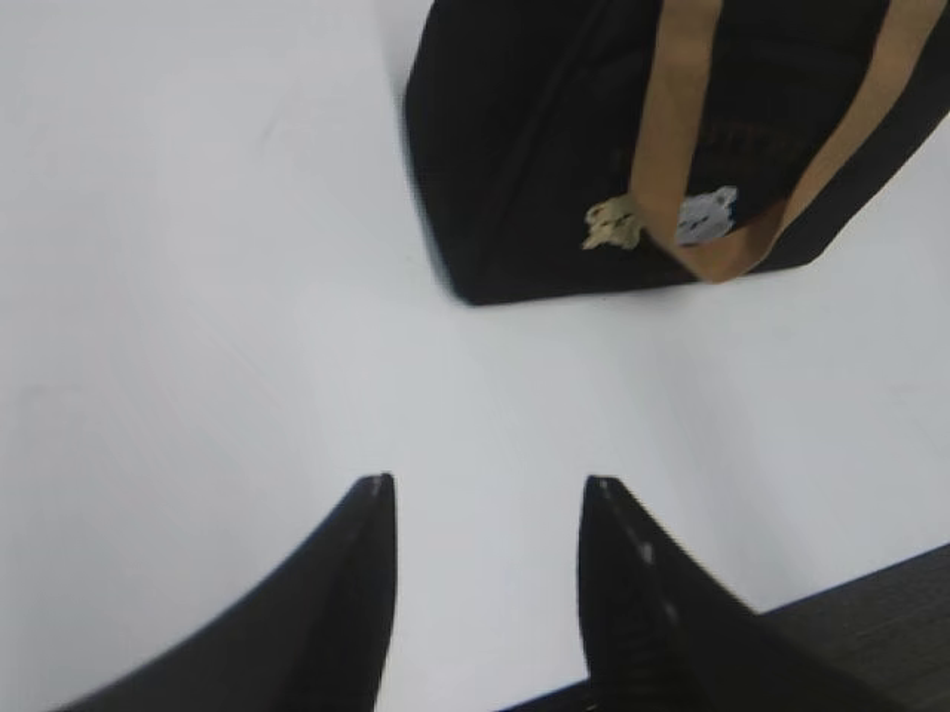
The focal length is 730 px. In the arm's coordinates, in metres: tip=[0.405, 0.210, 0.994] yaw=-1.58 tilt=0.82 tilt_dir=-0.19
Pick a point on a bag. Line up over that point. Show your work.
Bag: pixel (505, 165)
Where the gripper would land: (392, 619)
Error right in the picture ≈ 0.026 m
Error up in the picture ≈ 0.158 m
Picture right, in the arm's axes = (cos(yaw), sin(yaw)) = (cos(-1.58), sin(-1.58)) = (-0.009, -1.000)
Picture up, in the arm's axes = (-sin(yaw), cos(yaw)) = (1.000, -0.009)
Move = error right * picture right + error up * picture up = 0.026 * (-0.009, -1.000) + 0.158 * (1.000, -0.009) = (0.158, -0.027) m
New position = tip + move = (0.405, 0.210) + (0.158, -0.027) = (0.563, 0.183) m
Distance to move = sqrt(0.158^2 + (-0.027)^2) = 0.160 m
Already lined up (within 0.02 m)? 0.160 >= 0.02, so no
